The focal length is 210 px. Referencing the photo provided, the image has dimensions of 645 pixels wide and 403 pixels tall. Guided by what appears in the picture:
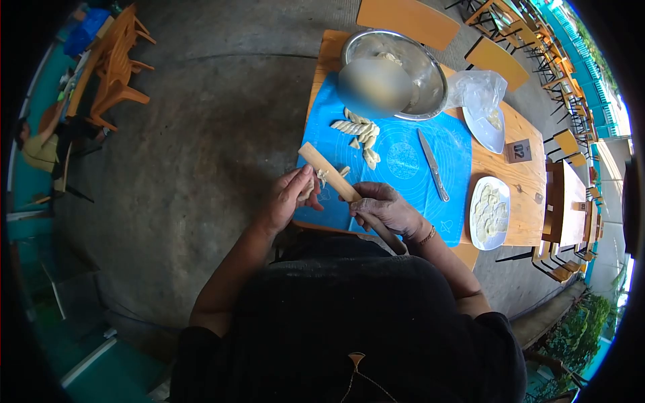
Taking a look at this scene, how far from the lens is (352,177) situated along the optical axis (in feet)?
1.578

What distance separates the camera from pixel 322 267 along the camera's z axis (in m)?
0.256

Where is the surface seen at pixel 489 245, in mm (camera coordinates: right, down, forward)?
(565, 134, 526)

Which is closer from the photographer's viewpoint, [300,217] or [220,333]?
[220,333]

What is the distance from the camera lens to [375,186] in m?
0.333

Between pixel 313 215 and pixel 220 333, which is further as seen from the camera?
pixel 313 215

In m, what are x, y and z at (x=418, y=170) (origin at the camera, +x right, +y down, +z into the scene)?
(0.247, -0.094, 0.497)

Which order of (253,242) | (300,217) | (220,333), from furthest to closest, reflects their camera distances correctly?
(300,217)
(253,242)
(220,333)

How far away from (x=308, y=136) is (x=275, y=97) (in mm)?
937

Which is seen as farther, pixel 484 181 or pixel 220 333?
pixel 484 181

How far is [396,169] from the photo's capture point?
0.490 meters

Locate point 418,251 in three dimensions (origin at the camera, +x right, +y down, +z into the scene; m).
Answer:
(0.161, 0.076, 0.320)

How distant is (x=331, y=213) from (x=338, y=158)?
130 mm

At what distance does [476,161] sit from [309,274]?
619 millimetres

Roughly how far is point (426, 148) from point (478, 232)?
1.074 feet

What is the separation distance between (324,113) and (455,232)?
492mm

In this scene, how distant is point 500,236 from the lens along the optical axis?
21.01 inches

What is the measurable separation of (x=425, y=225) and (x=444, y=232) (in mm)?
279

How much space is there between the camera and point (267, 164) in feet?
3.946

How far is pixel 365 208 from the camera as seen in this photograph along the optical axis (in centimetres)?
31.1

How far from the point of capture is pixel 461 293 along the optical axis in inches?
10.89

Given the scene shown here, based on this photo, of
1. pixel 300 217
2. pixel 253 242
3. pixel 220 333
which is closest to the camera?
pixel 220 333

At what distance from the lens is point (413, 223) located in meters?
0.300
